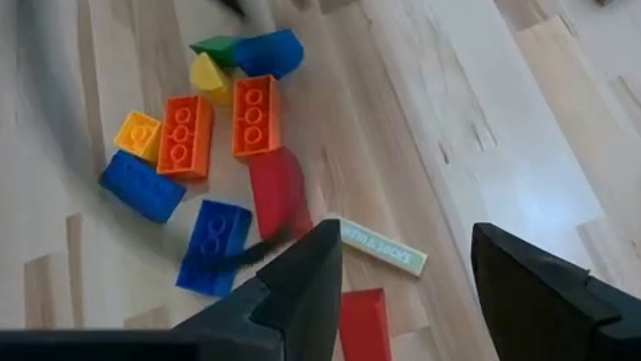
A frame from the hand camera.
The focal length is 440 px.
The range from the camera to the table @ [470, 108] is 31.0 centimeters.
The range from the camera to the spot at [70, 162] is 41.0 centimeters.
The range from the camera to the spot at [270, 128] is 32.9 centimeters.
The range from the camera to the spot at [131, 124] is 37.4 centimeters.
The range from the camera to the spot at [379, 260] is 30.3 centimeters.
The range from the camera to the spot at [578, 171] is 27.5 centimeters.
